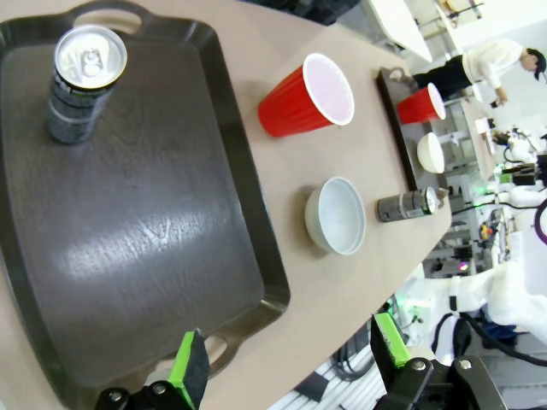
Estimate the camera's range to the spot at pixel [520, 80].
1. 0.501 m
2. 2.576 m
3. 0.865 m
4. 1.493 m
2. 2.576 m
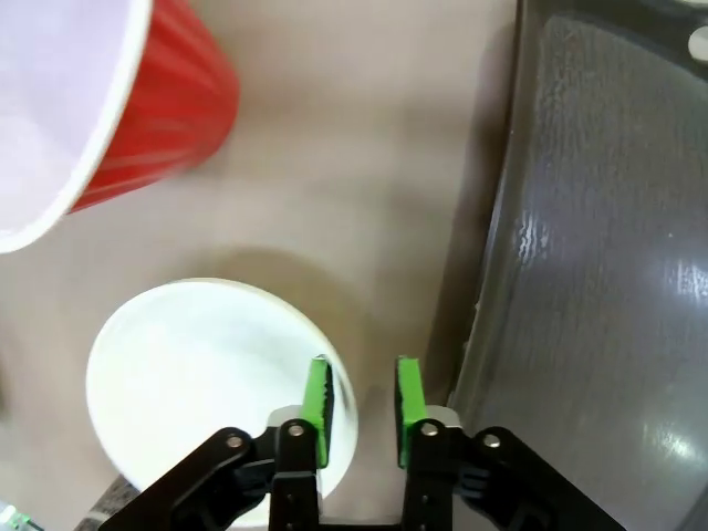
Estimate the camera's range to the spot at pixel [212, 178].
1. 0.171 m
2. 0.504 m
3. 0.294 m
1. 0.171 m
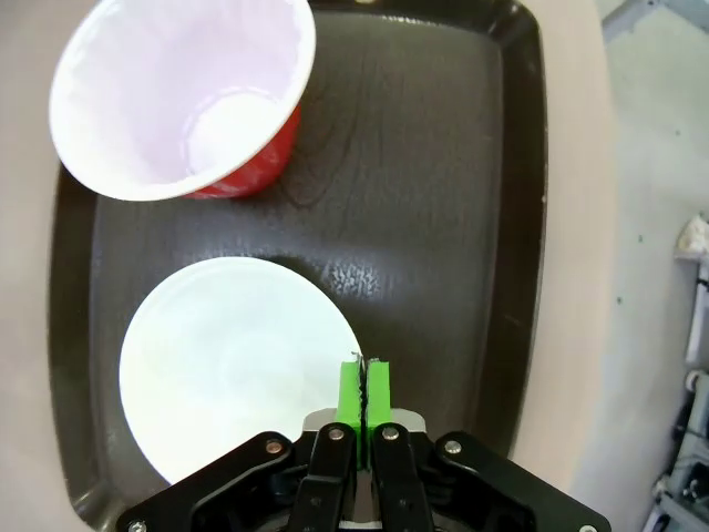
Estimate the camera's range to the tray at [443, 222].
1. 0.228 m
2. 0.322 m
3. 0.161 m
1. 0.228 m
